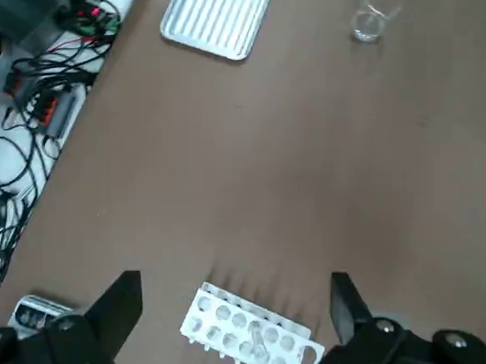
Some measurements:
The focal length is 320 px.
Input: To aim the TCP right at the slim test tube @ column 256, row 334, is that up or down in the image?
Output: down
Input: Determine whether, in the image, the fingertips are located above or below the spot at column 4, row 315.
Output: above
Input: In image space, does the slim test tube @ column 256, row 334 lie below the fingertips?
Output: yes
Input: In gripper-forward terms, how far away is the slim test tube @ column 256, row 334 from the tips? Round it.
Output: 32 cm
